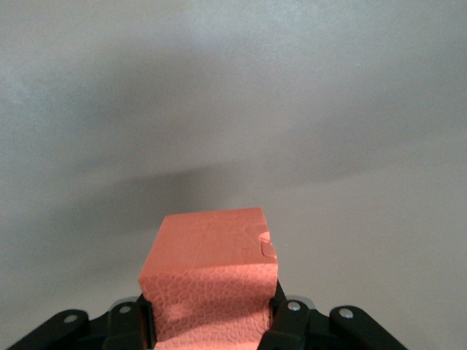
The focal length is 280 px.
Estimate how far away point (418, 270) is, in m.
0.368
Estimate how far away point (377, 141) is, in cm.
28.9
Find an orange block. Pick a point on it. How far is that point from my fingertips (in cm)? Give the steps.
Where the fingertips would meet: at (216, 278), depth ~ 16.4 cm
Orange block: at (208, 277), depth ~ 11.7 cm
Ahead = object depth - fingertip depth = 11.7 - 16.4 = -4.7 cm
Right of the fingertips ~ 0.0 cm
Down from the fingertips ~ -1.8 cm
Straight-line distance = sqrt(ahead**2 + right**2 + down**2) = sqrt((-4.7)**2 + 0.0**2 + (-1.8)**2) = 5.0 cm
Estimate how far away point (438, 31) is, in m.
0.248
